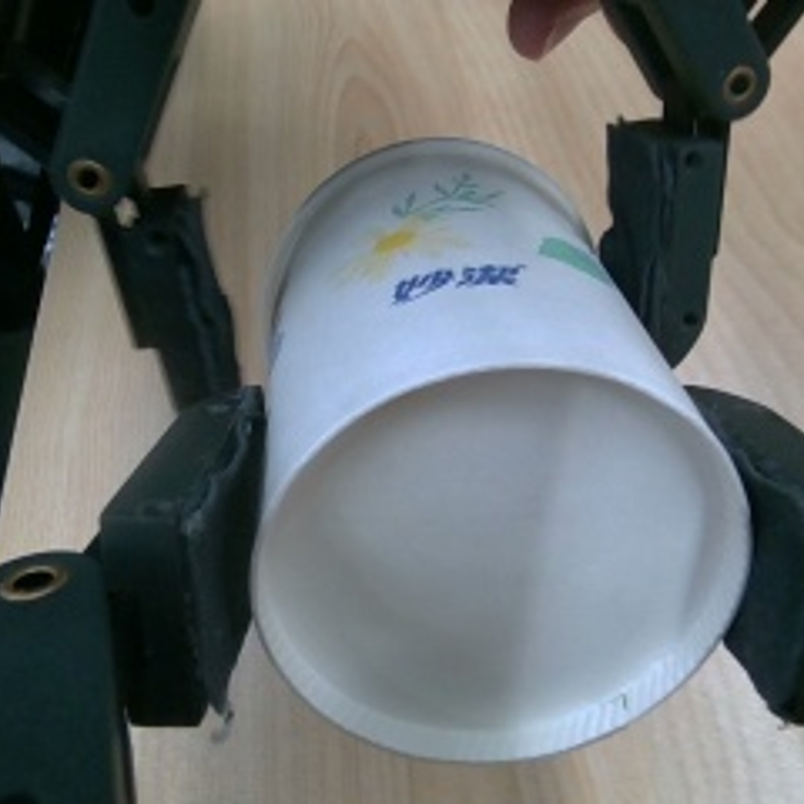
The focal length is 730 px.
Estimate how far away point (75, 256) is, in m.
0.274
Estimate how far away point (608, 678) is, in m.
0.080
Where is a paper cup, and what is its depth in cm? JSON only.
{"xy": [504, 547], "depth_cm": 7.4}
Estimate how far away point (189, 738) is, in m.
0.175
